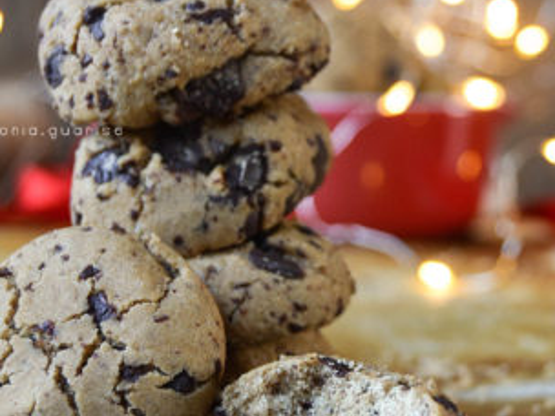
Depth to the cracked cookie located at (178, 41), please.
313 mm

